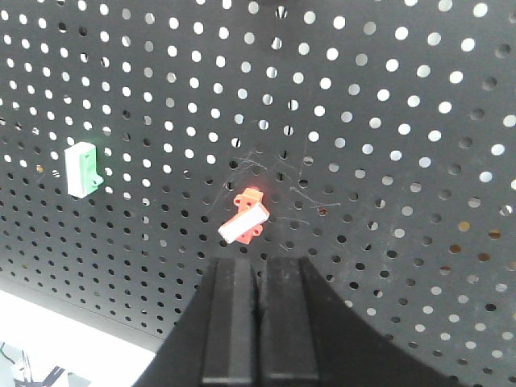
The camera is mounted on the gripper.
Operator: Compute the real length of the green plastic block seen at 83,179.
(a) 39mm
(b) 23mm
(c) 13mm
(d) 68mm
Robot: (a)
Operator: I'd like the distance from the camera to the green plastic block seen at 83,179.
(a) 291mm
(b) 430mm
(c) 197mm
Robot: (a)
